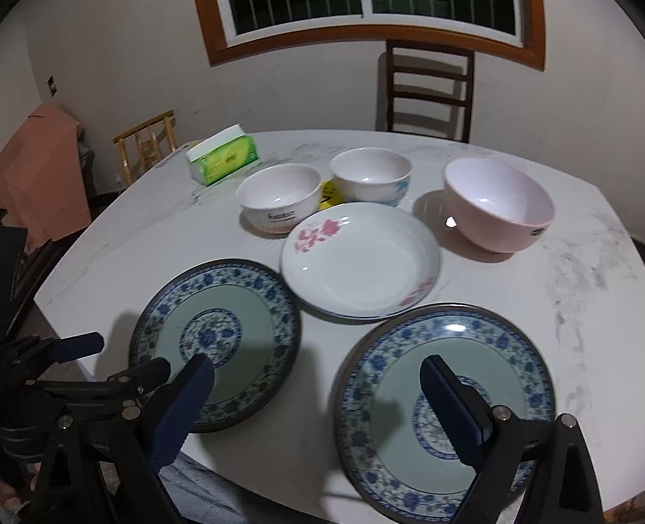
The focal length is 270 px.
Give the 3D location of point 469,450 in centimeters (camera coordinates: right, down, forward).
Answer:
(4.7, 5.8, 6.0)

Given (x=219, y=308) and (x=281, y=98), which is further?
(x=281, y=98)

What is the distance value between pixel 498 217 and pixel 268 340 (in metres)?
0.25

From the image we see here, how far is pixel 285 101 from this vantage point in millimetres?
1107

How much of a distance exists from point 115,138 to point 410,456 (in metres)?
1.83

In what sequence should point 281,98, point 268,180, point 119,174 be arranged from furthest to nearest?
point 119,174 > point 281,98 > point 268,180

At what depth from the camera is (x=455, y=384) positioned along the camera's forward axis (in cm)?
8.3

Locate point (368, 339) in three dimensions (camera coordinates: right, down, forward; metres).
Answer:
(0.039, 0.064, 0.216)

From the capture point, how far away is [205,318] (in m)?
0.27

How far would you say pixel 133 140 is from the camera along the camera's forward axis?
129.5 centimetres

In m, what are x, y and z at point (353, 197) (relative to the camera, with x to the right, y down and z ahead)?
(0.040, -0.084, 0.343)

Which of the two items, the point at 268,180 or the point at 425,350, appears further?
the point at 268,180

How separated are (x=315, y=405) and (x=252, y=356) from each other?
7.4 centimetres

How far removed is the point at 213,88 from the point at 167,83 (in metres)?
0.34

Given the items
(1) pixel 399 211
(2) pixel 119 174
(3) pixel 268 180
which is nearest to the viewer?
(1) pixel 399 211

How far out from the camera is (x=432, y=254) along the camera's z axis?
0.27 meters

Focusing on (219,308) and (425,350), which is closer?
(425,350)

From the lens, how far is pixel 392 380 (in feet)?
0.66

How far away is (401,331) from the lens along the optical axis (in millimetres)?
223

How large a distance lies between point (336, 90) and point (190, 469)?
1.29 m

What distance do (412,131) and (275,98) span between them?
25.83 inches

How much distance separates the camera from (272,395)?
0.624 feet

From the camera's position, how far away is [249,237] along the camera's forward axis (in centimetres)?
36.6
